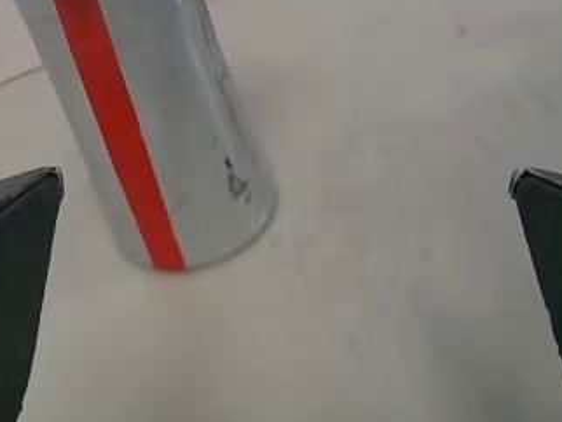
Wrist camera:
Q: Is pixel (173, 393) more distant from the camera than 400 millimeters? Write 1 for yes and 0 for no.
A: 0
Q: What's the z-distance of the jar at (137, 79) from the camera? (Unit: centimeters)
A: About 16.4 centimeters from the camera.
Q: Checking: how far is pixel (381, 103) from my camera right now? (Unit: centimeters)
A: 24.4 centimeters, roughly.
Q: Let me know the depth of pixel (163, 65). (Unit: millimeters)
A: The camera is 165 millimeters from pixel (163, 65).
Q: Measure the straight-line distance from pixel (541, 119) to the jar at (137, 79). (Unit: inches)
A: Around 5.2 inches.
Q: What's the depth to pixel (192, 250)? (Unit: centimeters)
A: I'd say 19.4 centimeters.
